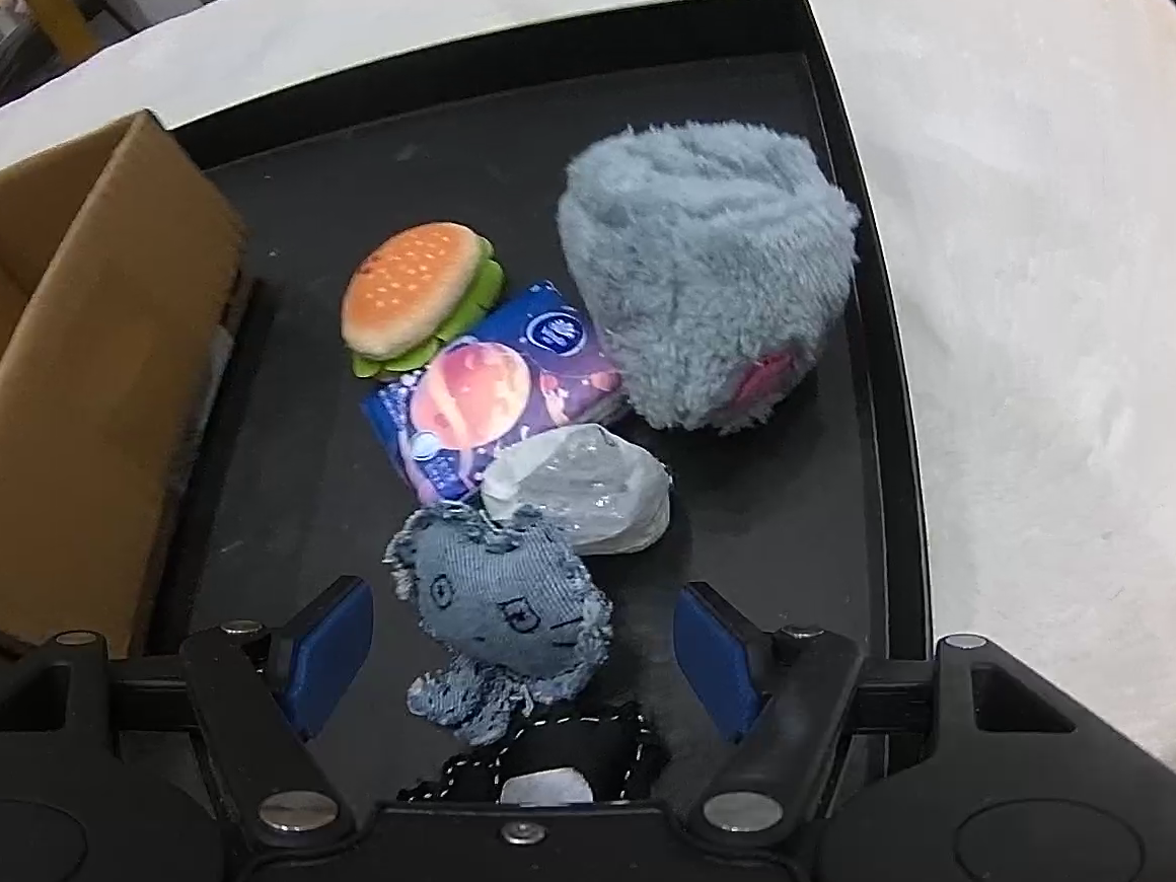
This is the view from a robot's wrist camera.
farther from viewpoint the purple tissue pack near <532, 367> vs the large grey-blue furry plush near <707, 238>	purple tissue pack
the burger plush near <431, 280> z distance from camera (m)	0.240
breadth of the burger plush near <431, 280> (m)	0.059
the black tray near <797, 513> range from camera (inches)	7.8
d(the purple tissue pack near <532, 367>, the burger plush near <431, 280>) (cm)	4.7
